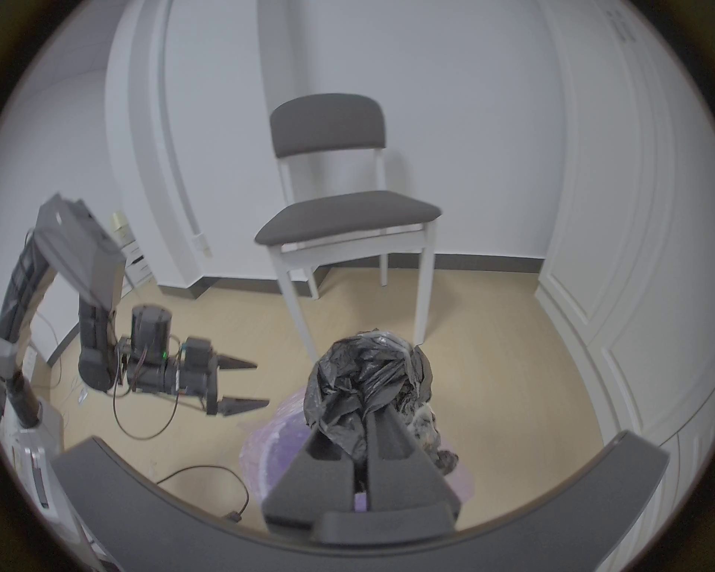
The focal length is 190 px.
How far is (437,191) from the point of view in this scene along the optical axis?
30.31 inches

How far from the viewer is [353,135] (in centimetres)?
54.2

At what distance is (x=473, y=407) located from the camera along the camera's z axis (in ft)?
1.346

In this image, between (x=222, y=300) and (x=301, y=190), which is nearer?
(x=301, y=190)

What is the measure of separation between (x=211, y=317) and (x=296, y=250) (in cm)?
81.2

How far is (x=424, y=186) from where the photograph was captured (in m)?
0.770

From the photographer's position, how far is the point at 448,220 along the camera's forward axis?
32.73 inches

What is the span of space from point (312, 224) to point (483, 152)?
80.4 cm

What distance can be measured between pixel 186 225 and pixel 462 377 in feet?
4.698

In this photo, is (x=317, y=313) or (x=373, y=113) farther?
(x=317, y=313)

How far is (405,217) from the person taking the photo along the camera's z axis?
1.158ft

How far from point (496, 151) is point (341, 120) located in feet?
2.105

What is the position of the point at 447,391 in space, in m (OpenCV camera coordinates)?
(0.249, 0.292, 0.464)

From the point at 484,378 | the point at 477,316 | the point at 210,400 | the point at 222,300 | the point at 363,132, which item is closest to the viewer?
the point at 210,400

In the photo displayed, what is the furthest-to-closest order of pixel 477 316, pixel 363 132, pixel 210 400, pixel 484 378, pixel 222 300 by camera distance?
pixel 222 300 → pixel 477 316 → pixel 363 132 → pixel 484 378 → pixel 210 400

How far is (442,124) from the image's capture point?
0.598m

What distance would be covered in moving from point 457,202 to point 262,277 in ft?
3.278

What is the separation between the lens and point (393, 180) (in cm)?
78.6

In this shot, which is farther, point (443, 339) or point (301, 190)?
point (301, 190)

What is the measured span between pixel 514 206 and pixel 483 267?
0.348 metres

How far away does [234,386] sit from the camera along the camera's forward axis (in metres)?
0.529

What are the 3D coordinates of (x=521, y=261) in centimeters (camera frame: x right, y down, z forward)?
(88.0, -13.2, 83.1)

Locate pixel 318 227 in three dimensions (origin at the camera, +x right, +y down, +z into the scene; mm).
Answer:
(-69, -106, 336)
